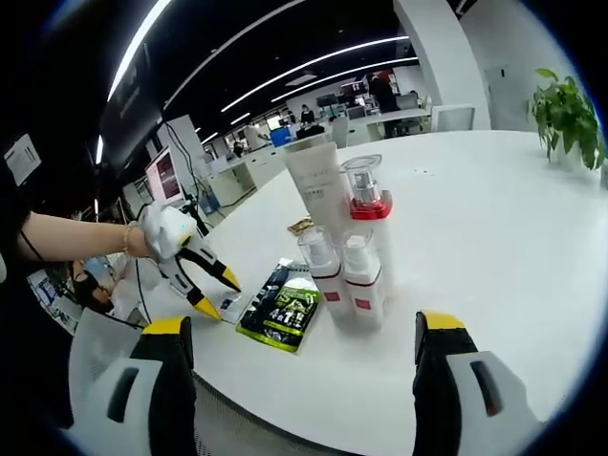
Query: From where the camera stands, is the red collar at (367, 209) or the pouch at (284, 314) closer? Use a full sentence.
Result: Of the pouch at (284, 314) and the red collar at (367, 209), the one nearer the lens is the red collar.
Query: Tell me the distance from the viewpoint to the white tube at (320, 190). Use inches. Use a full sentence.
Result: The depth of the white tube at (320, 190) is 7.9 in.
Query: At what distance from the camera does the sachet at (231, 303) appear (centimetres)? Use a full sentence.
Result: From the viewpoint of this photo, the sachet at (231, 303) is 32.4 cm away.
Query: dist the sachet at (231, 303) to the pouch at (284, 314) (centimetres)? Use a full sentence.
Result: The estimated distance from the pouch at (284, 314) to the sachet at (231, 303) is 11.9 cm.
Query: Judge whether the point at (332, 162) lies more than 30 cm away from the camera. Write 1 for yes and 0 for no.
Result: 0
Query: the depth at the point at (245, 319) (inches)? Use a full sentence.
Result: The camera is separated from the point at (245, 319) by 10.9 in.
